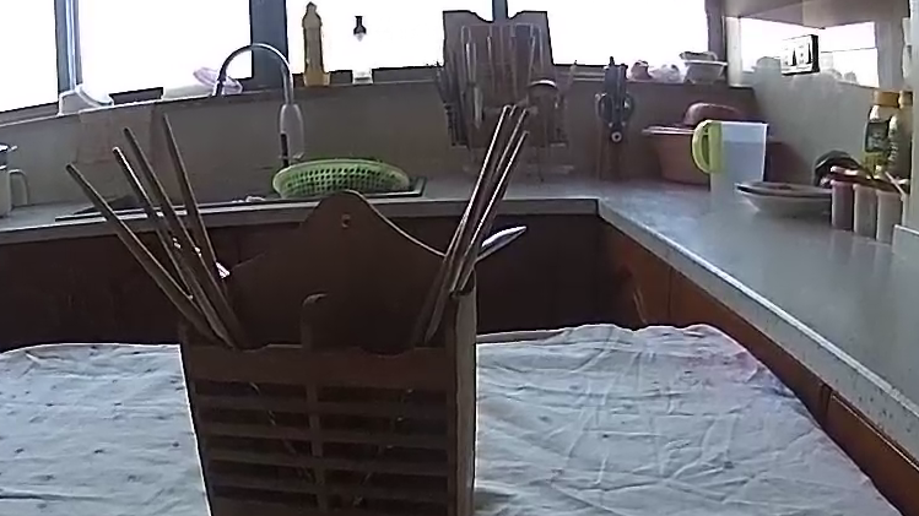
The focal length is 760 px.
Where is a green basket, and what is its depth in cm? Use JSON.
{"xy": [324, 170], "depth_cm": 148.4}
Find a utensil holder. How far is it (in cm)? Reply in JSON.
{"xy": [331, 447], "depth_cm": 36.7}
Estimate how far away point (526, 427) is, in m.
0.51
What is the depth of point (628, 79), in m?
1.78
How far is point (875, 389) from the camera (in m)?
0.41
